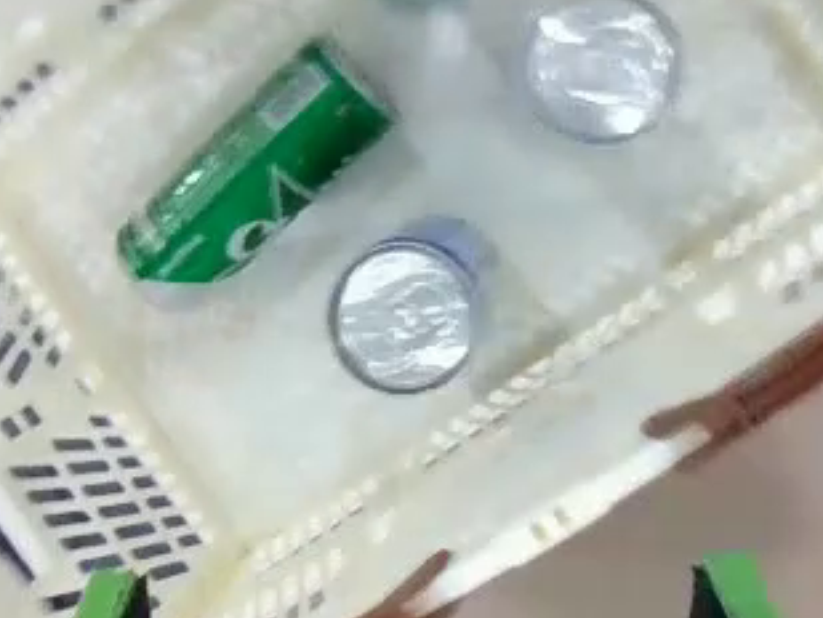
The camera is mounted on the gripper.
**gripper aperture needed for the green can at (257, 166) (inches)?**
About 1.9 inches.

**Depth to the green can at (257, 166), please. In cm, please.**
About 39.0 centimetres.

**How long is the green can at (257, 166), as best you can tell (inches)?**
About 4.8 inches.

